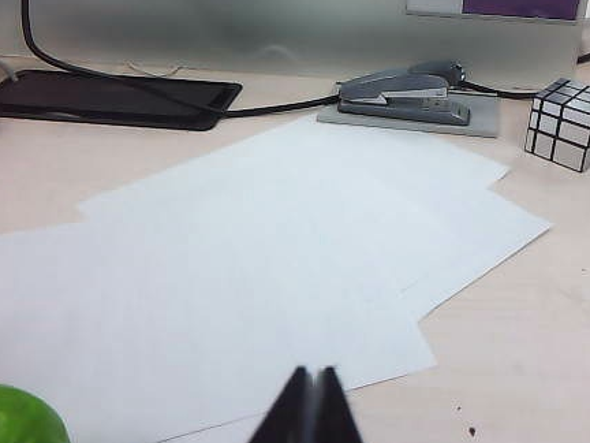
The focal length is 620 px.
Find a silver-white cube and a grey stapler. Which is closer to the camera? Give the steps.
Silver-white cube: pixel (571, 125), depth: about 54.0 cm
Grey stapler: pixel (413, 93), depth: about 62.1 cm
Comparison: 54.0 < 62.1
Closer: silver-white cube
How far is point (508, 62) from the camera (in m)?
0.687
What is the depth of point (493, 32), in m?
0.670
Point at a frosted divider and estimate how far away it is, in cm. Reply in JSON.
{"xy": [271, 2], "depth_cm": 69.8}
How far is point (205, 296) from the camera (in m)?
0.408
